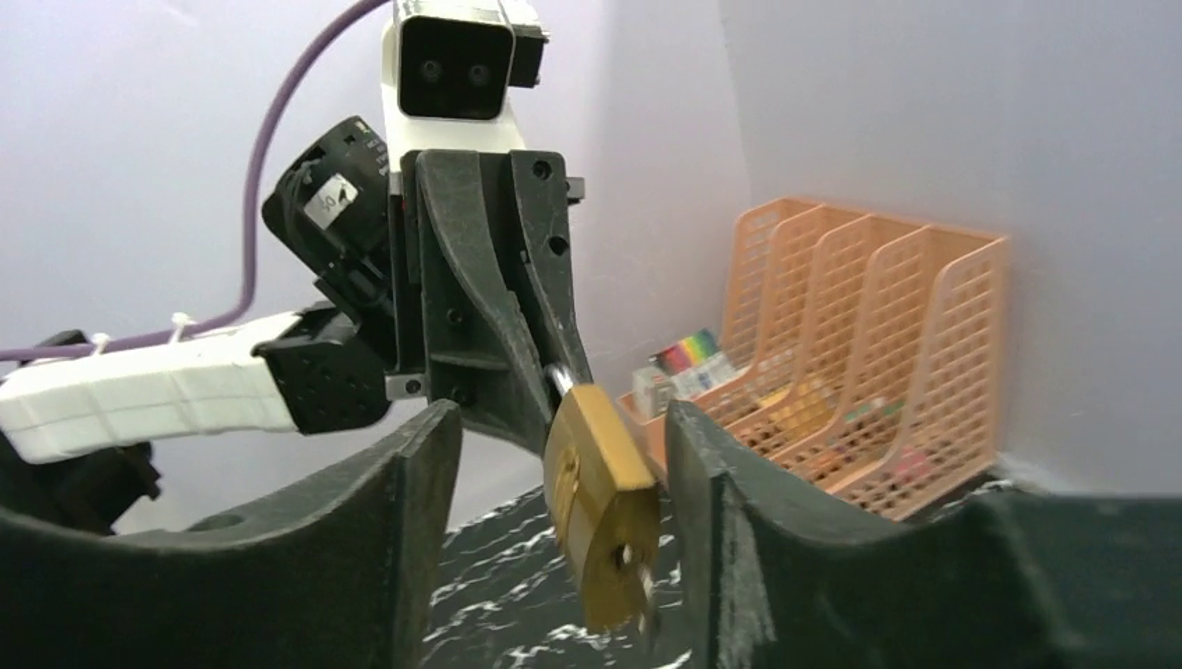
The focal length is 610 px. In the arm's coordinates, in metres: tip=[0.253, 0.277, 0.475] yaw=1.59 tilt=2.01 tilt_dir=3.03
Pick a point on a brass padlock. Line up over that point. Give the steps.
Brass padlock: pixel (601, 481)
Going straight down, the gripper lands at: (566, 429)
Gap right in the picture ≈ 0.008 m
Gap up in the picture ≈ -0.018 m
Picture right, in the arm's axes = (cos(yaw), sin(yaw)) = (cos(1.59), sin(1.59)) = (-0.019, 1.000)
Picture up, in the arm's axes = (-sin(yaw), cos(yaw)) = (-1.000, -0.019)
Move = gap right × picture right + gap up × picture up = 0.008 × (-0.019, 1.000) + (-0.018) × (-1.000, -0.019) = (0.018, 0.008) m
Target = tip + move = (0.253, 0.277) + (0.018, 0.008) = (0.271, 0.285) m
Distance to move = √(0.018² + 0.008²) = 0.01970 m
Lined up before the move (within 0.02 m)? 0.01970 < 0.02, so yes
